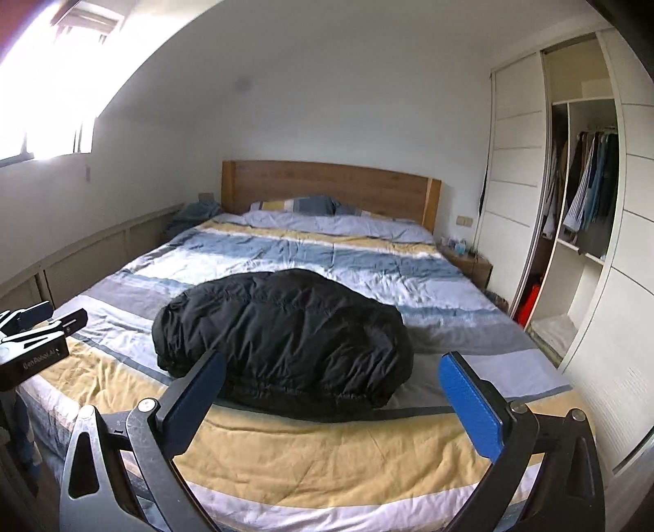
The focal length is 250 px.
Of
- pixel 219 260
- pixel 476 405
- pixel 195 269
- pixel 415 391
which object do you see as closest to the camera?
pixel 476 405

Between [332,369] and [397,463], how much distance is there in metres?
0.20

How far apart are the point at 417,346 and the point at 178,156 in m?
2.33

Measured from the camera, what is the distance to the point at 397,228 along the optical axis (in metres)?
1.73

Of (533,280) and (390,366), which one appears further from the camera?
(533,280)

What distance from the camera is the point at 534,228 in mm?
1299

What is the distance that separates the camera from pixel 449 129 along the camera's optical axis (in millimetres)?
1765

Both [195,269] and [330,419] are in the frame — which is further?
[195,269]

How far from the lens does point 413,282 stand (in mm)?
1076

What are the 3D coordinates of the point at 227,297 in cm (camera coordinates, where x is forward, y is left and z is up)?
(49.2, 21.8, -3.9)

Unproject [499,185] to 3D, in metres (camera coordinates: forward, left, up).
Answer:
(1.721, -1.444, 0.805)

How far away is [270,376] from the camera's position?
0.39 metres

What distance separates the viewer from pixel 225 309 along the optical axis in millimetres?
461

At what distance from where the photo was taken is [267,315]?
456 mm

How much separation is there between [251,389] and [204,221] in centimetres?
172.3

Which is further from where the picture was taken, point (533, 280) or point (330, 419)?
point (533, 280)

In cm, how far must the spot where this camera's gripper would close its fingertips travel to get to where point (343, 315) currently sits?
36.1

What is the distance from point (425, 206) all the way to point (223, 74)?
2206mm

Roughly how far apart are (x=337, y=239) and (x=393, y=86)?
58.25 inches

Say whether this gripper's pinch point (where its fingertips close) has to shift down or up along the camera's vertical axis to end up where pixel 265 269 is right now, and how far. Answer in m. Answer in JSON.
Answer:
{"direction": "up", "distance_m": 0.075}

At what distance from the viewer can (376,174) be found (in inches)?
75.37

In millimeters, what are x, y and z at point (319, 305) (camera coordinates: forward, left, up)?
(500, 26, -53)

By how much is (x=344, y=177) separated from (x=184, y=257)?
4.556 feet

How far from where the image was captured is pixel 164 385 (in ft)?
1.35

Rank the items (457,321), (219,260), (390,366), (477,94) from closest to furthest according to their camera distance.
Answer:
(390,366)
(457,321)
(219,260)
(477,94)

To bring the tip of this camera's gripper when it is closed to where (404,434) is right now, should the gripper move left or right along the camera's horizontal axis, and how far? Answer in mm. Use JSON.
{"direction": "right", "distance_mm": 131}

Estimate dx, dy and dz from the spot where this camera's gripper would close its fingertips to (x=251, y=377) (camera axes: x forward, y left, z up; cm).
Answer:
(26.3, 14.0, -13.3)
